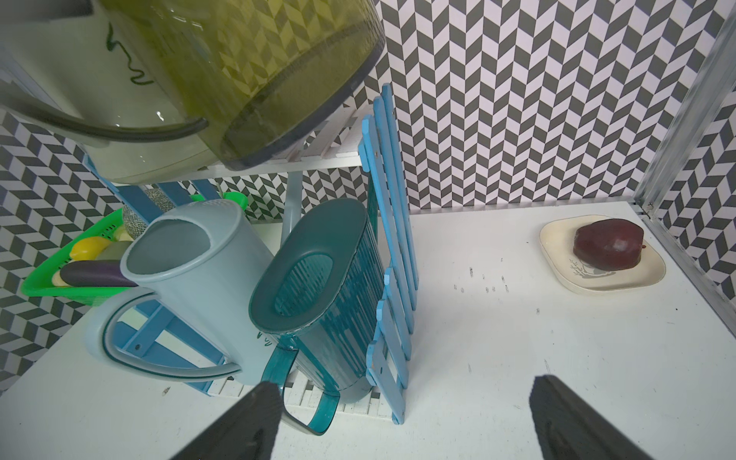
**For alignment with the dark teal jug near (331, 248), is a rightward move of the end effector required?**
No.

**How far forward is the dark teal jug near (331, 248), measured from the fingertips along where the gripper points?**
159 mm.

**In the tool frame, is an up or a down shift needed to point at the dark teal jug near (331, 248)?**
Down.

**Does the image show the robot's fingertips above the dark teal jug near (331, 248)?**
No.

